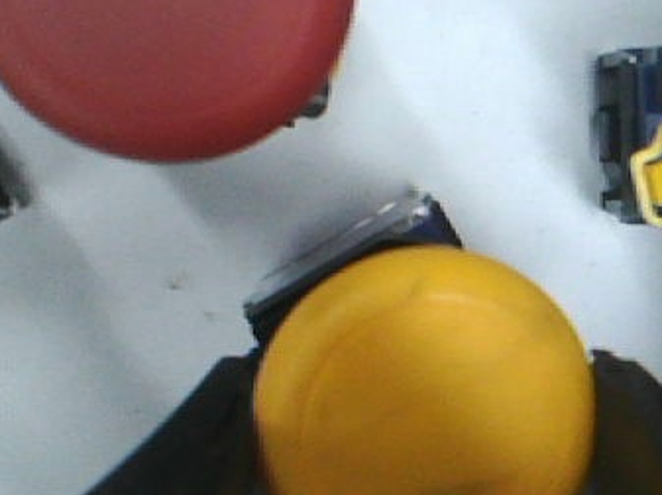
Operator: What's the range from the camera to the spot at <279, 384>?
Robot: It's about 11.0 centimeters away.
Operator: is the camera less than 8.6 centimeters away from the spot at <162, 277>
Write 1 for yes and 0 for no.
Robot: 0
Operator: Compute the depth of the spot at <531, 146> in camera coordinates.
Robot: Estimated at 17.6 centimeters.
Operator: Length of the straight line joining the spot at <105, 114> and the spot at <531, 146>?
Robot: Roughly 10.0 centimeters.
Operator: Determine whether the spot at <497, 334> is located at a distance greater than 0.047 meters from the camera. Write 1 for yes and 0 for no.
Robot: 1
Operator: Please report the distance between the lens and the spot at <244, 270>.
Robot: Estimated at 17.6 centimeters.
